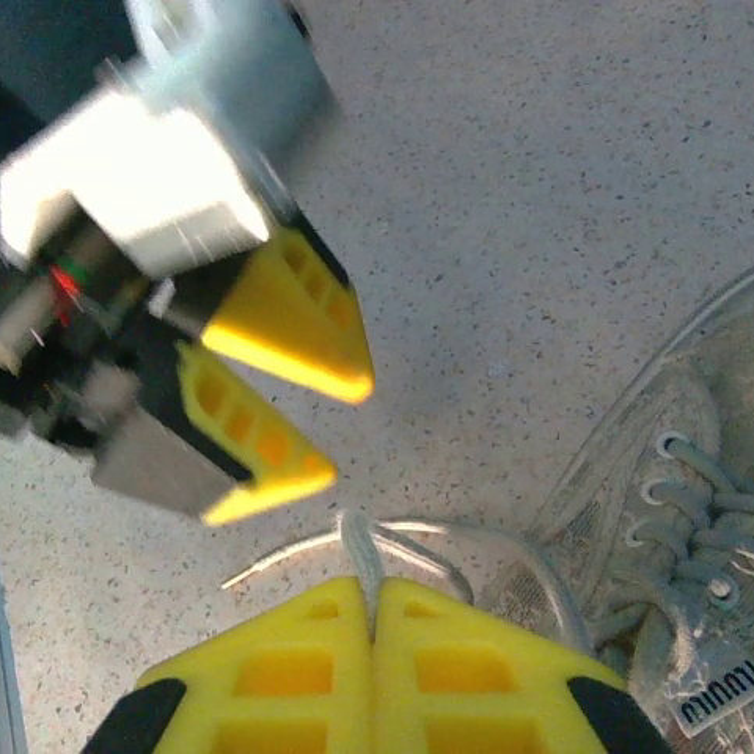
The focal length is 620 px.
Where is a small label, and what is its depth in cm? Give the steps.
Position in the image: (737, 679)
Edges: (673, 708), (753, 658)
Size in pixels = √((753 − 673)² + (708 − 658)²) = 94 px
Actual size ≈ 2.3 cm
Depth = focal length × actual size ÷ size in pixels = 620 × 2.3 ÷ 94 = 15.2 cm
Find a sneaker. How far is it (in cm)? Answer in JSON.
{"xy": [734, 640], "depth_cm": 14.8}
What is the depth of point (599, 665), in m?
0.066
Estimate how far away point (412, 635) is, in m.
0.072
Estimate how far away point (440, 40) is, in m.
0.409
